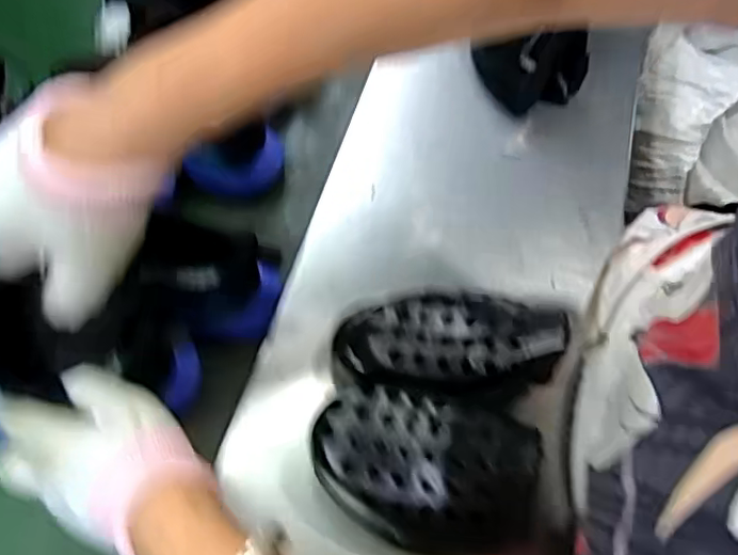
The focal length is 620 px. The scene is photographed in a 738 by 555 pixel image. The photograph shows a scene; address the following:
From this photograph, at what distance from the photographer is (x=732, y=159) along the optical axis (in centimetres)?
73.9

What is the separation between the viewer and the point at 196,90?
261 mm

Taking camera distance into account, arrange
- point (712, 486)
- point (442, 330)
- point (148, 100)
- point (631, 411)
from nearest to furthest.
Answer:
point (712, 486) → point (148, 100) → point (631, 411) → point (442, 330)

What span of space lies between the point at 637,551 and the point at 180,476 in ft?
0.649

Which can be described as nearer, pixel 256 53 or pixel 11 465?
pixel 256 53

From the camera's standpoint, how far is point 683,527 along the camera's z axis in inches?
8.20

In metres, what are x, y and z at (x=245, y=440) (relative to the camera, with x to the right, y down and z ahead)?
(-0.080, 0.106, 0.405)

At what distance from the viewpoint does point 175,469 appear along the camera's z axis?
0.964ft

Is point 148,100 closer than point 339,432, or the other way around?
point 148,100

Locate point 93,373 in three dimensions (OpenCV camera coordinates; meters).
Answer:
(-0.155, 0.054, 0.349)

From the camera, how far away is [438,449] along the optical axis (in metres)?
0.331

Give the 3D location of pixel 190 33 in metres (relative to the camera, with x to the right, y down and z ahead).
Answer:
(-0.074, -0.101, 0.258)

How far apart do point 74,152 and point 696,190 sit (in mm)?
663

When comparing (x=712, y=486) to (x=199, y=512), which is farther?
(x=199, y=512)

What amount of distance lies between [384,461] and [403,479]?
0.014m

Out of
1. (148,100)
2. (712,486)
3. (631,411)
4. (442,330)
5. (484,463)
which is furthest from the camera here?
(442,330)

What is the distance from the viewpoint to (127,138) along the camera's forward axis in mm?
259

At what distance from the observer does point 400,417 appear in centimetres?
34.1

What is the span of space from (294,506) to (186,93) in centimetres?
25.4

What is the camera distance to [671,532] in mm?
212

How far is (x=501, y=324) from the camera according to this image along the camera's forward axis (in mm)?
375

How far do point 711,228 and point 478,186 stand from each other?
0.174 metres
